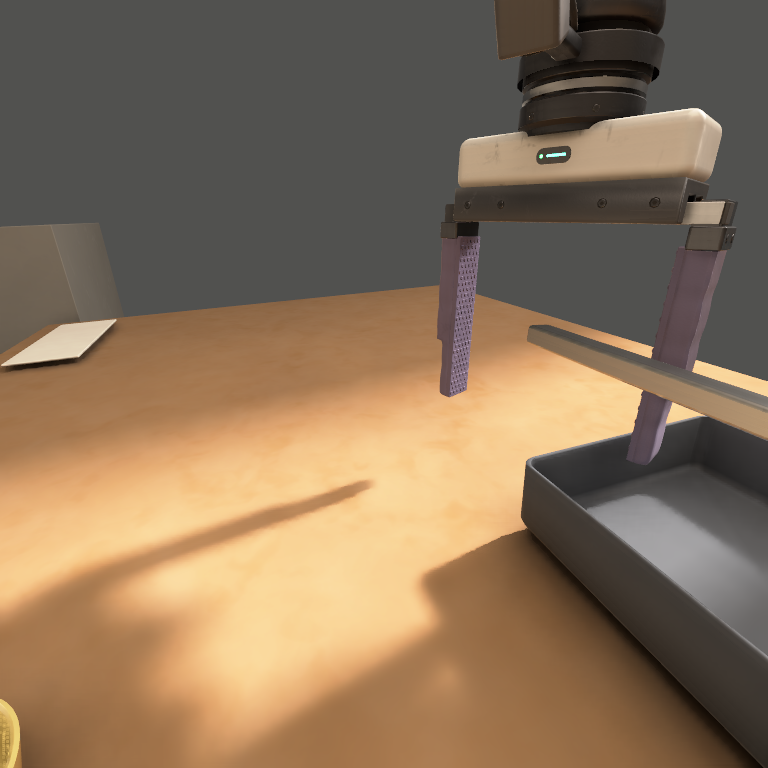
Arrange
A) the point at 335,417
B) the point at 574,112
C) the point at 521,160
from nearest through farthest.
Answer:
the point at 574,112 → the point at 521,160 → the point at 335,417

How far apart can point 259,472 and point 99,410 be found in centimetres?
26.2

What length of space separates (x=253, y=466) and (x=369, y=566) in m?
0.155

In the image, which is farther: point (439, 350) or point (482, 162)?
point (439, 350)

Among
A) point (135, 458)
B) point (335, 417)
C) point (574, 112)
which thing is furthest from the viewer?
point (335, 417)

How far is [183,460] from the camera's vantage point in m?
0.383

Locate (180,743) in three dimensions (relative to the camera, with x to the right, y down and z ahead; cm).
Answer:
(-8.3, 14.7, 17.6)

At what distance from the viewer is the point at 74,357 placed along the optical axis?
2.163 feet

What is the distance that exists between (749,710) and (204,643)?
23.0 centimetres

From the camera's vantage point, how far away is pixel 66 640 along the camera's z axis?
222mm

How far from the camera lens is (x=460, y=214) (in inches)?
11.01

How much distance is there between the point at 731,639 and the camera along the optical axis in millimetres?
155

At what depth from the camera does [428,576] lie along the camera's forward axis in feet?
0.823

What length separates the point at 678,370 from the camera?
0.159 metres

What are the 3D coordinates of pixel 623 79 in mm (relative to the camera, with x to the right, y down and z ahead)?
(115, -146, 206)

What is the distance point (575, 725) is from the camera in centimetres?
17.6

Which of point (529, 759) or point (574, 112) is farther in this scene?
point (574, 112)

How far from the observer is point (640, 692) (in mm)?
187

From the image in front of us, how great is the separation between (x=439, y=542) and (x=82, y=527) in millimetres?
250

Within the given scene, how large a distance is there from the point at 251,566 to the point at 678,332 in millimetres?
272

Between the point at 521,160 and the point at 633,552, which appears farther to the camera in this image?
the point at 521,160

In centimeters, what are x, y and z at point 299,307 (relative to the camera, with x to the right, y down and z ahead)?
(-19.4, -17.6, 99.2)

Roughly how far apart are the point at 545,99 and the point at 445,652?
279 mm
